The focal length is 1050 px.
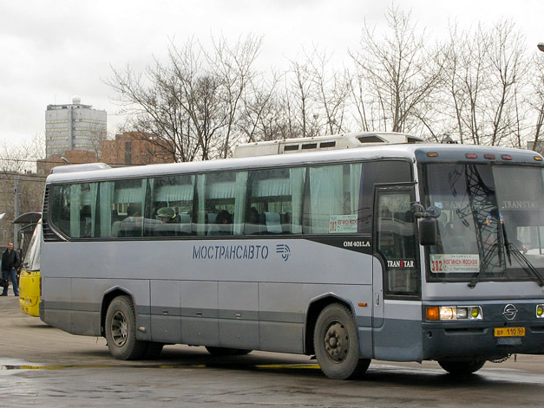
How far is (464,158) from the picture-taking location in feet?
42.2

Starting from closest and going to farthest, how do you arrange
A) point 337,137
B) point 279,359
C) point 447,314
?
point 447,314, point 337,137, point 279,359

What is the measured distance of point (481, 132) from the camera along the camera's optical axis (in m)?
47.5

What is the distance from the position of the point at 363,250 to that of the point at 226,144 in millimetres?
38249

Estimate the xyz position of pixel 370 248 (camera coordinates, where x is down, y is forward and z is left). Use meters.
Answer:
(0.55, 13.00, -1.22)

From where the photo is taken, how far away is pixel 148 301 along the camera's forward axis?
1666 centimetres

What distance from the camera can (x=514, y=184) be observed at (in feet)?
42.8

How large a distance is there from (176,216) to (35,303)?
10.1m

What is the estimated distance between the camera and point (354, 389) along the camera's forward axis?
12633 mm

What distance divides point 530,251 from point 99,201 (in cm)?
790

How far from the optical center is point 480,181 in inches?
505

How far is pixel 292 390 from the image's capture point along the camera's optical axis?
501 inches

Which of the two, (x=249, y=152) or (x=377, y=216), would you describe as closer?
(x=377, y=216)

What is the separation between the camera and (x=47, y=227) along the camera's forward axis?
61.7 ft

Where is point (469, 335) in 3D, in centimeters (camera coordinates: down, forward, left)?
(155, 1223, -232)

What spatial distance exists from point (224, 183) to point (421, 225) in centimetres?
427

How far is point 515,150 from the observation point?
1333 cm

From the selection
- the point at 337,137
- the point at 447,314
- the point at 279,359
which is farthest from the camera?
the point at 279,359

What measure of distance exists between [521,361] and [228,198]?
5438 mm

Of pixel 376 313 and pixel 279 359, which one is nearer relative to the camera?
pixel 376 313

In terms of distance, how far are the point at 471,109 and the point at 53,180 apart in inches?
1246

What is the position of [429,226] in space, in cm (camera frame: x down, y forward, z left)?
(26, 1192, -180)

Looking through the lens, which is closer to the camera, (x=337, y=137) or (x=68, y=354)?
(x=337, y=137)
